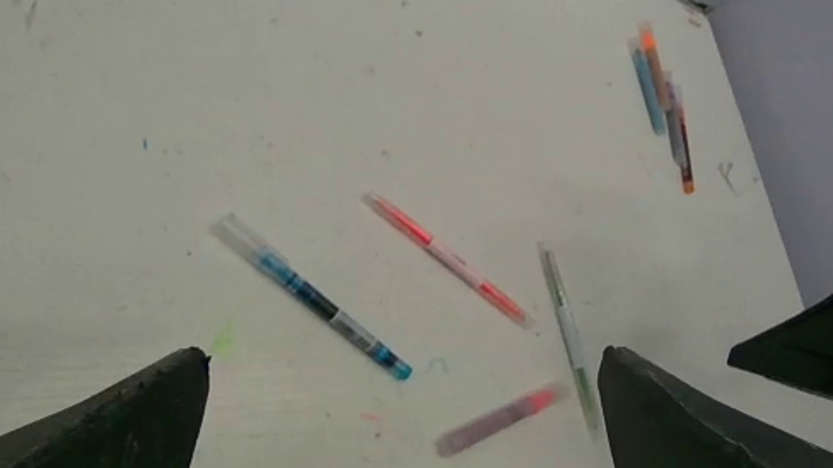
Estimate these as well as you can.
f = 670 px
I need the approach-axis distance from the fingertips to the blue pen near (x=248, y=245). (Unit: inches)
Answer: 6.5 in.
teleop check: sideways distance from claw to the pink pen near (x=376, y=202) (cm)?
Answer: Left 3.4 cm.
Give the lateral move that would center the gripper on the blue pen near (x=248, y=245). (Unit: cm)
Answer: Left 9.9 cm.
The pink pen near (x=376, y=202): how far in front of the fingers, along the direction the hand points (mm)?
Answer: 229 mm.
